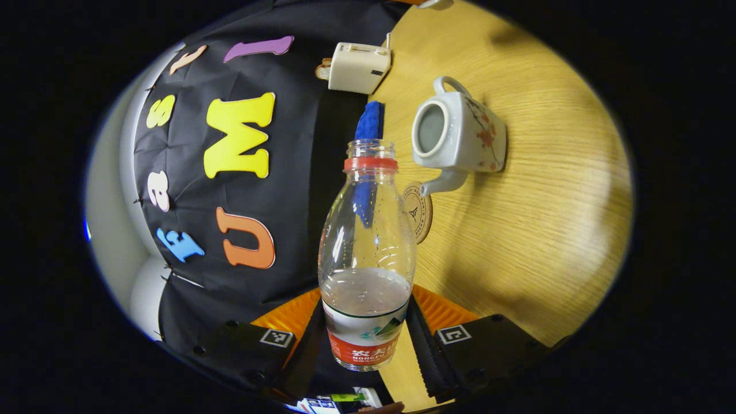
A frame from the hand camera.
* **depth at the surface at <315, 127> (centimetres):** 52
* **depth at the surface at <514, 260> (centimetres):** 11
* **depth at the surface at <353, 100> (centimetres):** 53
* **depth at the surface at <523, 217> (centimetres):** 11
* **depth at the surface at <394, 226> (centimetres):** 9
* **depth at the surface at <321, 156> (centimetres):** 55
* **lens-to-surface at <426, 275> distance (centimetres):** 24
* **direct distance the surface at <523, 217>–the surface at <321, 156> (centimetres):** 56
